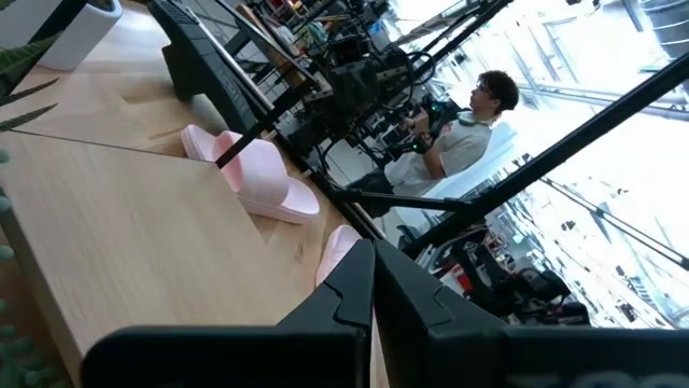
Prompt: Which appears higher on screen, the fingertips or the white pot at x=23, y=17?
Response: the white pot at x=23, y=17

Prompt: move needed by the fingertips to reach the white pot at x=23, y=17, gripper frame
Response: 27.7 centimeters to the left, 9.6 centimeters up and 22.0 centimeters forward

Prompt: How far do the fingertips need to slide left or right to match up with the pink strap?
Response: 12.8 centimeters to the left

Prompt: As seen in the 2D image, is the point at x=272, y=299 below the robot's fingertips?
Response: yes

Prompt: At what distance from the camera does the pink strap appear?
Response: 44.0 centimeters

